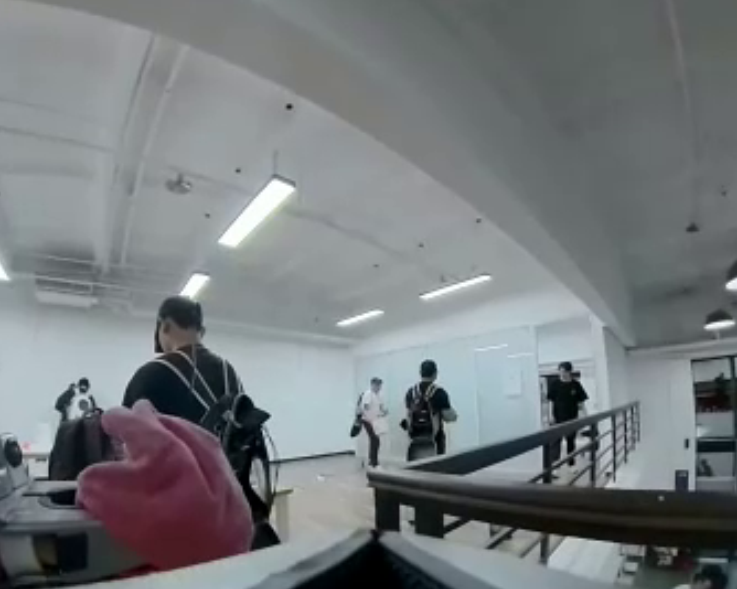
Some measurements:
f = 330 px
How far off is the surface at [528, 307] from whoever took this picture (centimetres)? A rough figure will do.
517 centimetres
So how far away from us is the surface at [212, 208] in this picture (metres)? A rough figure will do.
4.03 metres
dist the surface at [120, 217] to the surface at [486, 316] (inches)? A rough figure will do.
221 inches
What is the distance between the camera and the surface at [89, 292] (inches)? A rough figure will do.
177 inches
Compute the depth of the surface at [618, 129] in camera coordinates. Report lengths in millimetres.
2692 millimetres
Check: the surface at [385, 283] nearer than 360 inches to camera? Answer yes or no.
yes
